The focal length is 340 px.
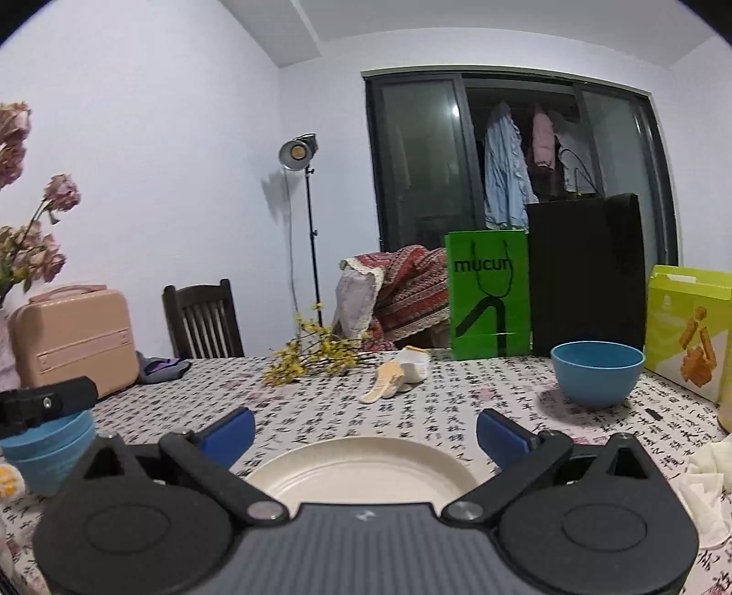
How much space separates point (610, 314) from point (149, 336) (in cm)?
125.6

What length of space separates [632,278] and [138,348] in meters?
1.292

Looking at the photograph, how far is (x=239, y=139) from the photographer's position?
152.3 centimetres

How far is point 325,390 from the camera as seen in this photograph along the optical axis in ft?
2.012

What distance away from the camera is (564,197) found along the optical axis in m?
2.564

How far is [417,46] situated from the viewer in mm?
1792

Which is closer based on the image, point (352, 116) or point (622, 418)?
point (622, 418)

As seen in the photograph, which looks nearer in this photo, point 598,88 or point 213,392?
point 213,392

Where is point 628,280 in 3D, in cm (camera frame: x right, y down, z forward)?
(49.6, -9.5, 49.9)

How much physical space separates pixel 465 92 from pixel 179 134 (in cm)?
190.0

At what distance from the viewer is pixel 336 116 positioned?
1.967m

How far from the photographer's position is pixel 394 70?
6.109 ft

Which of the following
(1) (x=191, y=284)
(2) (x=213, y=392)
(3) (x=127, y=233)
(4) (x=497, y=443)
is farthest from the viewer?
(1) (x=191, y=284)

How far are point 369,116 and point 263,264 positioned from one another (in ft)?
4.094

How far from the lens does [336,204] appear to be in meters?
2.034

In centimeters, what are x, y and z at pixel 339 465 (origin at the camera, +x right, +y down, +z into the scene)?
(-2.6, 13.0, 31.1)

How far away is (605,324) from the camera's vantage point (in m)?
0.551

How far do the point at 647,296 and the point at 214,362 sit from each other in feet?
3.459

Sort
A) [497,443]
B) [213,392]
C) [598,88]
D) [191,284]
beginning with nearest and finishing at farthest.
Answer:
[497,443] < [213,392] < [191,284] < [598,88]

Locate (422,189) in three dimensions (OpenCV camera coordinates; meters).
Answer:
(0.372, -0.939, 2.108)

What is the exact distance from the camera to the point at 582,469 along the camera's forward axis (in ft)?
0.248

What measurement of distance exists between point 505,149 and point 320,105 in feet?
5.031

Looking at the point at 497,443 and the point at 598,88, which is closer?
the point at 497,443
